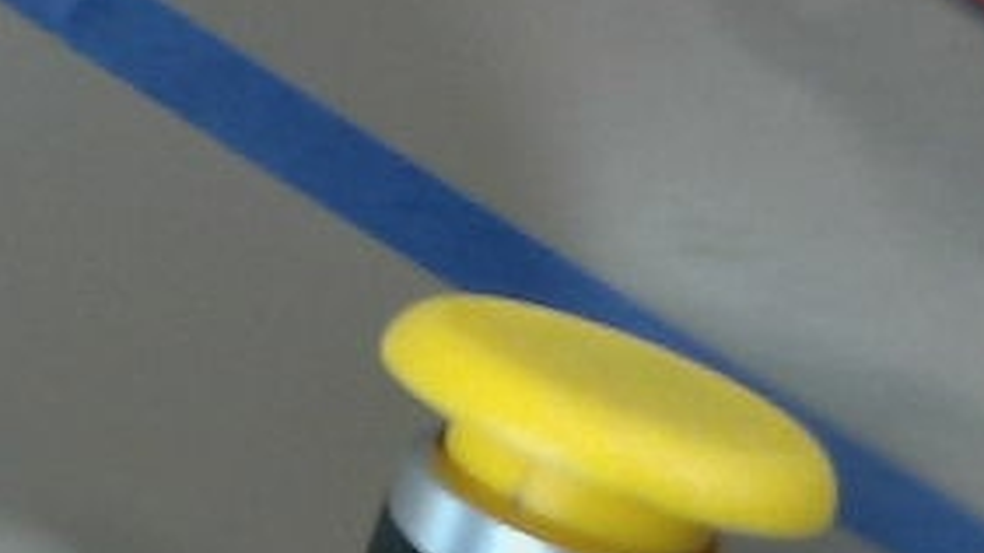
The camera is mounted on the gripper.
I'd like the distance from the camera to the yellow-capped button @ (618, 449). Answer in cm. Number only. 13.0
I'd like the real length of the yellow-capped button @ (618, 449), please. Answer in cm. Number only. 3.9
